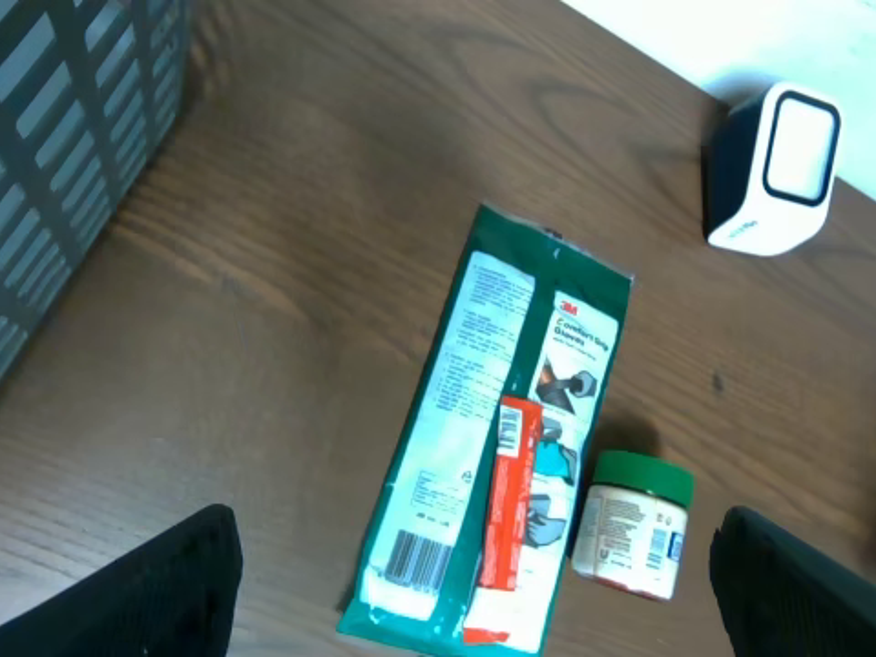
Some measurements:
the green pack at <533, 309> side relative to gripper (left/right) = Right
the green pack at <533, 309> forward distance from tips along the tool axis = 0.324 m
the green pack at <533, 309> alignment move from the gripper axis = Right by 0.045 m, then down by 0.106 m
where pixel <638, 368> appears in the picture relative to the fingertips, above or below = Above
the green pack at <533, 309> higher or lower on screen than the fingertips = Higher
